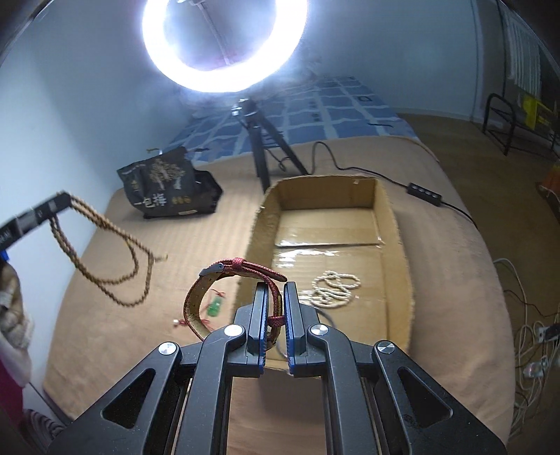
less depth (the spot at 201,83 vs the spot at 294,149): The spot at 201,83.
less depth (the spot at 373,343 vs the spot at 328,201): The spot at 373,343.
less depth (the spot at 152,225 vs the spot at 392,81): The spot at 152,225.
camera-to-spot at 387,256 distance: 24.9 centimeters.
real distance the spot at 152,225 to the spot at 328,201: 39.5 centimeters.
real distance the spot at 294,149 to the spot at 392,81: 132.8 centimeters.
